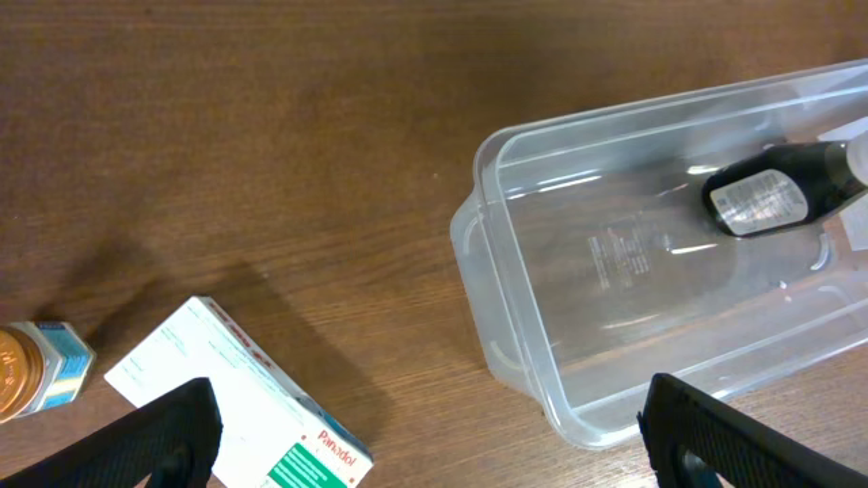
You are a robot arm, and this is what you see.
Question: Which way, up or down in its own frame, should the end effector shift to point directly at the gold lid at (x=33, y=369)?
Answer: down

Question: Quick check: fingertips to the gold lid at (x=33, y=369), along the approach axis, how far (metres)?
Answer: 0.065 metres

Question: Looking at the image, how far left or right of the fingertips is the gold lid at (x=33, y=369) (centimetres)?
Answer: left 16.2 centimetres

